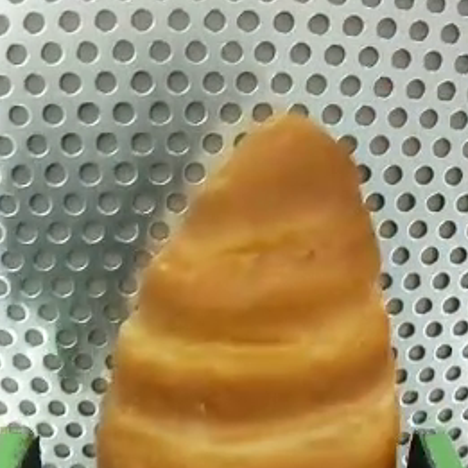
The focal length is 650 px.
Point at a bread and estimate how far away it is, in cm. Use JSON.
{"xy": [248, 418], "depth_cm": 12.2}
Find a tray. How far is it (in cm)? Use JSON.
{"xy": [20, 24], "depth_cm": 13.4}
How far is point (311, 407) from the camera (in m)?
0.12
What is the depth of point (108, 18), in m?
0.14
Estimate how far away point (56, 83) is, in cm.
13.9
